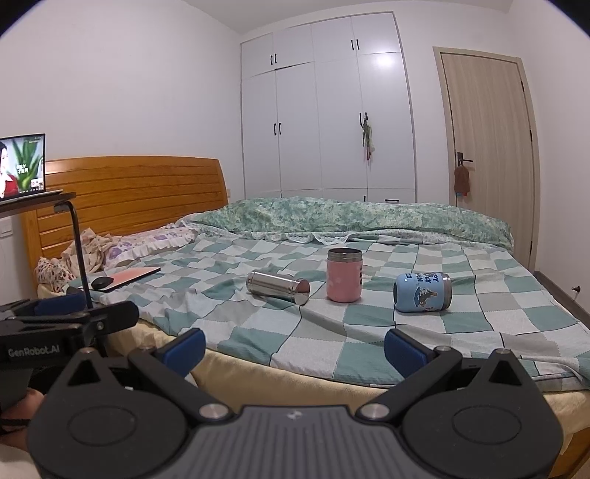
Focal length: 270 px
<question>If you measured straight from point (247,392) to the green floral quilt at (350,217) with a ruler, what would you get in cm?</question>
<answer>Approximately 107.9 cm.</answer>
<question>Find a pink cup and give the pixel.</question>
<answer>(344,275)</answer>
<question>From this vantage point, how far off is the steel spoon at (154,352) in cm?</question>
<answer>I can't spot any steel spoon.</answer>
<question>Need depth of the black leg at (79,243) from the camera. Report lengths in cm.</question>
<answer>Approximately 46.0 cm.</answer>
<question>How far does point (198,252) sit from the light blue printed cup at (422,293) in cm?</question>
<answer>Approximately 98.9 cm.</answer>
